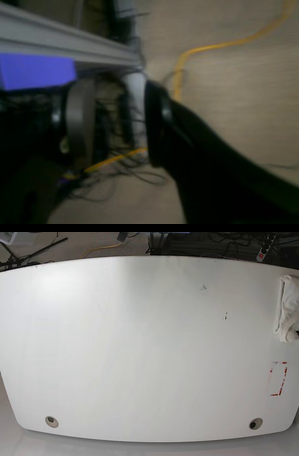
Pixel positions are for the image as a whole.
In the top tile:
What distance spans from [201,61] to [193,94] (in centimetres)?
12.4

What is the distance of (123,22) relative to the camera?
2.512 feet

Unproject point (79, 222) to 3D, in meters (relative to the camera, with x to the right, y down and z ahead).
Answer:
(-0.350, 0.552, 0.999)

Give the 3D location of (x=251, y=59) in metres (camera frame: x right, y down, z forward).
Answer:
(0.341, -0.178, 0.749)

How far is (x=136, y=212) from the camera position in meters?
0.937

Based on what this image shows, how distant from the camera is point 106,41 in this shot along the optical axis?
1.444 feet

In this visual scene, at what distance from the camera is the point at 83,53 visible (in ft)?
1.141

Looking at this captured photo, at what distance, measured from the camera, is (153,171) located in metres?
0.885

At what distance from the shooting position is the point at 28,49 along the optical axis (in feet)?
0.773

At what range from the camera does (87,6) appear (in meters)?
0.788

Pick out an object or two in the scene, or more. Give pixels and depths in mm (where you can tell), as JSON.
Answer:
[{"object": "yellow cable", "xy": [215, 46]}, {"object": "blue box", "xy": [17, 71], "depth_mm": 213}]

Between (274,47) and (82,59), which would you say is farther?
(274,47)

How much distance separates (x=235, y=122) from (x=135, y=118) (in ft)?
1.181

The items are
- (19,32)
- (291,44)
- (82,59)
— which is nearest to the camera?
(19,32)

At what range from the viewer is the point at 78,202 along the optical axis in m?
0.977

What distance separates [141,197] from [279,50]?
0.760m

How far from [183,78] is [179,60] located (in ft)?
0.232

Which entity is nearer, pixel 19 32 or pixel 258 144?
pixel 19 32
